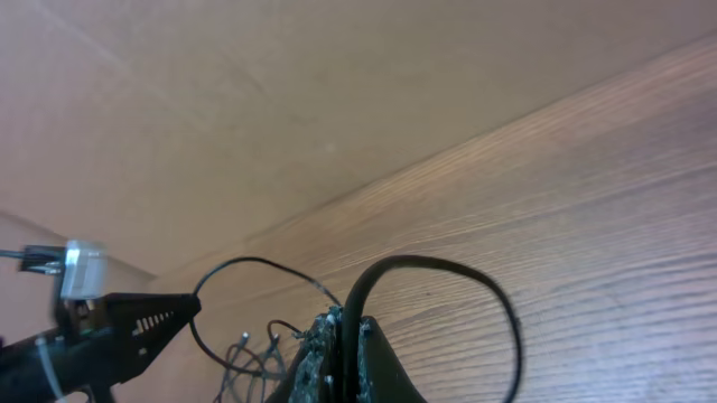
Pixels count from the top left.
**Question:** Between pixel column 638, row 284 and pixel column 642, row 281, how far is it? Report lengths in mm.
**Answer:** 5 mm.

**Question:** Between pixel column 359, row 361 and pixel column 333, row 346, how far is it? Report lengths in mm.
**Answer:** 6 mm.

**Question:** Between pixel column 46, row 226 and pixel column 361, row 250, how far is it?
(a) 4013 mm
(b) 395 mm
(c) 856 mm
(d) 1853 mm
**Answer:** c

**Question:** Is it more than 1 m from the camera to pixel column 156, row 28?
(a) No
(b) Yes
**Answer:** a

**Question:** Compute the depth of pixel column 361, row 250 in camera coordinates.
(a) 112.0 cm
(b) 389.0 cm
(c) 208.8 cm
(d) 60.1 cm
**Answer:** d

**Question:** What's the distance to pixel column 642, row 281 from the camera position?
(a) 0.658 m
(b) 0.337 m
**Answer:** b

